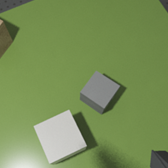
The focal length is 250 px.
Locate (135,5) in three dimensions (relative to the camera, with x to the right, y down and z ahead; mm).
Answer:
(95, -146, 486)

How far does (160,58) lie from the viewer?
1.480 feet

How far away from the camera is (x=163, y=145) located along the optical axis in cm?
40.3

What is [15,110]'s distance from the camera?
1.355ft

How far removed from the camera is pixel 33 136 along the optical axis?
400mm

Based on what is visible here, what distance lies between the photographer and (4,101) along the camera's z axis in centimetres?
41.8

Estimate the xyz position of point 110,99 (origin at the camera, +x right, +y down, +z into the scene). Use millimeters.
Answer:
(38, 22, 380)

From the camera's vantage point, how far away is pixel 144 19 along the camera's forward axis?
47.6 cm

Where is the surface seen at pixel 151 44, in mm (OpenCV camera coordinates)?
(116, -69, 460)

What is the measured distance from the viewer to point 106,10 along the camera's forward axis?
481 millimetres

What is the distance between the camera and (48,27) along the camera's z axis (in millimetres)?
467

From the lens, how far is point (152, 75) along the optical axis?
44.1 centimetres
